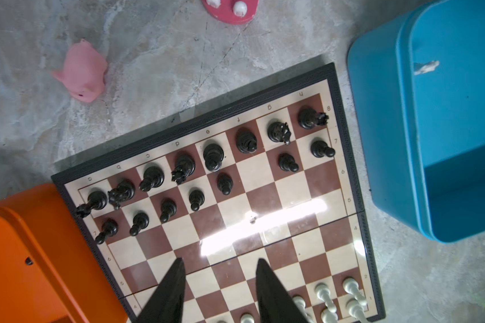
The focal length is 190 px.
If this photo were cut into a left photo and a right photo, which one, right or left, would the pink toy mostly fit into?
left
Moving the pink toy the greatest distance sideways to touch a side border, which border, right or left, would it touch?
right
